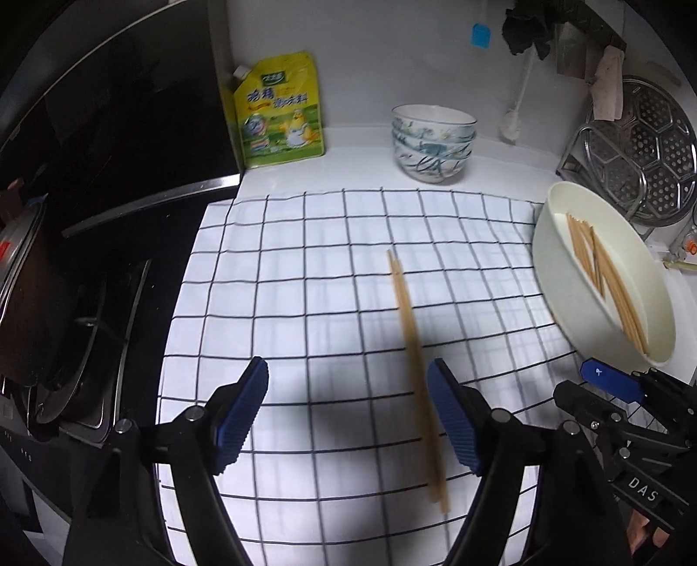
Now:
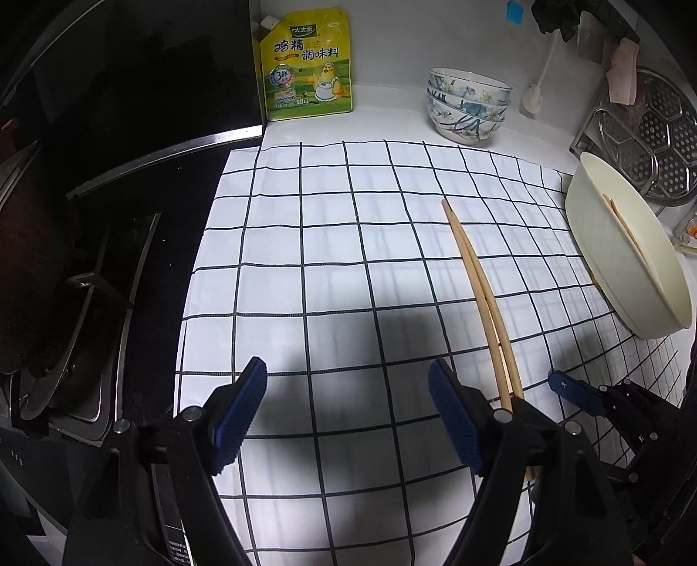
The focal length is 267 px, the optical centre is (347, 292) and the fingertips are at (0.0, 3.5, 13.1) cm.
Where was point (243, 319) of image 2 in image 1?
[205, 360]
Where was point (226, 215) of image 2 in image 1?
[199, 269]
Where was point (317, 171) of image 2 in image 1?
[276, 226]
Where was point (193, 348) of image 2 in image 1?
[169, 379]
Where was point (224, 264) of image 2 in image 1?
[195, 314]
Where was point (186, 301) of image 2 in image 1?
[166, 342]
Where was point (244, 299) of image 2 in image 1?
[207, 344]
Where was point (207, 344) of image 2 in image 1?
[179, 378]
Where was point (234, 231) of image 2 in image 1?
[204, 285]
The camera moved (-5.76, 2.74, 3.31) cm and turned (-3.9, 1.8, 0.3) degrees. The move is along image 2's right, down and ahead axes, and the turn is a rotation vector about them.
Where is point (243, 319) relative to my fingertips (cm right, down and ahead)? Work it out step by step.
Match in image 1: (205, 360)
Lens distortion: too large to triangulate
Depth by eye ≈ 16.5 cm
Right of the camera ≈ -6.8 cm
Down from the camera ≈ 1.8 cm
Offset = (right, down, depth) - fingertips = (-6.8, 1.8, 16.5) - (0.0, 3.5, 13.1) = (-6.8, -1.7, 3.4) cm
Between the fingers? no
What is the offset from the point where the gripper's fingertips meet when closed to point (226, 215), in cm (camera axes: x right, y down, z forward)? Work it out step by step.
Match in image 1: (199, 269)
Lens distortion: too large to triangulate
Depth by eye ≈ 20.4 cm
Right of the camera ≈ -10.4 cm
Down from the camera ≈ -6.6 cm
Offset = (right, down, depth) - fingertips = (-10.4, -6.6, 20.4) - (0.0, 3.5, 13.1) = (-10.4, -10.1, 7.3) cm
Between the fingers? no
